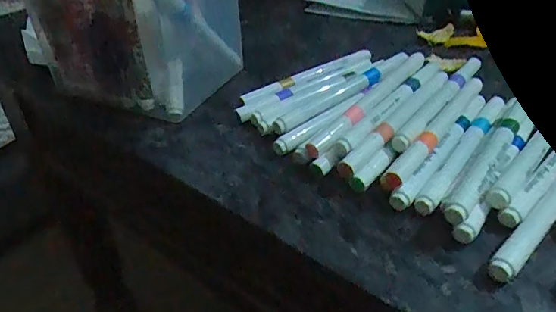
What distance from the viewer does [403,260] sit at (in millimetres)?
221

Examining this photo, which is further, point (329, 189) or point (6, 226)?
point (6, 226)

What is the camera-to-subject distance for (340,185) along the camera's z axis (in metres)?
0.264

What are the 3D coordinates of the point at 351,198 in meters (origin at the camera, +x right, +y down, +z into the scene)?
(0.043, 0.025, 0.256)

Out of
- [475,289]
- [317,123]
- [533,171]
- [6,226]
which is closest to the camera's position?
[475,289]

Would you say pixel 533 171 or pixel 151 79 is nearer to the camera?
pixel 533 171

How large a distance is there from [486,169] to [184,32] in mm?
225

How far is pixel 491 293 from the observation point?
20.5cm

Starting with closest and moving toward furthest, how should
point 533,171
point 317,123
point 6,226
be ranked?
point 533,171
point 317,123
point 6,226

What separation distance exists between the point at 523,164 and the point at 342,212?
0.112 m

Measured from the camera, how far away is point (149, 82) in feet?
1.053

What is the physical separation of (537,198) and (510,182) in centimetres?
1.6

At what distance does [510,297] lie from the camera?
203mm

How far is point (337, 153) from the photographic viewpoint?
27.1 centimetres

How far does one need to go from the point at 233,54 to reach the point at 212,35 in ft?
0.104

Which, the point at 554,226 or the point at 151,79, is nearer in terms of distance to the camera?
the point at 554,226

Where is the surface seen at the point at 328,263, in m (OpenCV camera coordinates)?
(0.025, 0.053, 0.218)

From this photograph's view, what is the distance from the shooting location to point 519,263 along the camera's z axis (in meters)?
0.210

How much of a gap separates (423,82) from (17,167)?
81.1 cm

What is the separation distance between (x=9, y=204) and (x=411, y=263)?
89.3 centimetres

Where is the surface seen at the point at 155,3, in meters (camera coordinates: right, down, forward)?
(-0.078, -0.098, 0.281)

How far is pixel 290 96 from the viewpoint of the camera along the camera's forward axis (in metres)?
0.340

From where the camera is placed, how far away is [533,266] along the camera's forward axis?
0.702 ft
